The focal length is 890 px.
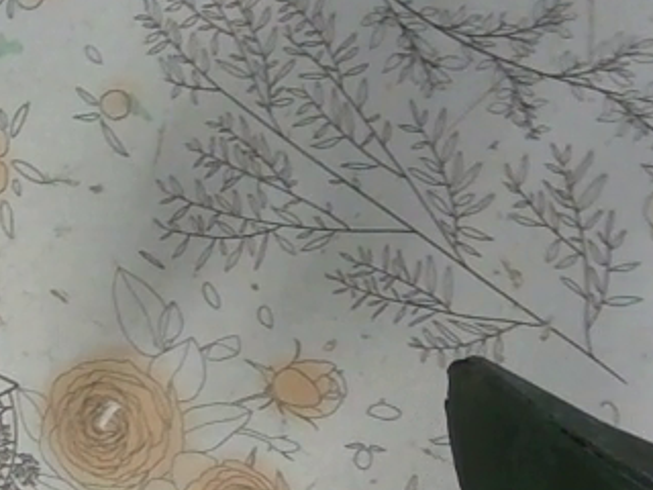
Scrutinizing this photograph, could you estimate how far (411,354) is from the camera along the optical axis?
0.235m

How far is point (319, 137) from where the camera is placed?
23.2 centimetres

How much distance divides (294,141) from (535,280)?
7.0 centimetres

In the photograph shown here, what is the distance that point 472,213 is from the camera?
0.762 feet

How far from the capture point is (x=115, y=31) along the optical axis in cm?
23.3

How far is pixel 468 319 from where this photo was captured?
0.768 ft

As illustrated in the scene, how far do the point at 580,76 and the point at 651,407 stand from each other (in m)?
0.084

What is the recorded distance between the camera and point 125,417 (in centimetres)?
24.1

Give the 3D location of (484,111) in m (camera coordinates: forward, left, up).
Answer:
(0.230, -0.038, 0.033)

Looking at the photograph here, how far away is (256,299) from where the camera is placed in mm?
236

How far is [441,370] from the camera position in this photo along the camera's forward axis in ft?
0.773

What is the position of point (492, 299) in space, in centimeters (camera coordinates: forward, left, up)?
(23.4, -4.1, -1.4)

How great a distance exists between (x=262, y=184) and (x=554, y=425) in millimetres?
136

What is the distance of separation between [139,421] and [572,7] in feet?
0.507

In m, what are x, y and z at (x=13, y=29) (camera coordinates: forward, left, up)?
(0.234, 0.086, 0.059)

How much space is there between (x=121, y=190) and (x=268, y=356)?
0.060 metres

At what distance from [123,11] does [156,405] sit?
0.107 meters

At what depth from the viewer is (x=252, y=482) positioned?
240 millimetres
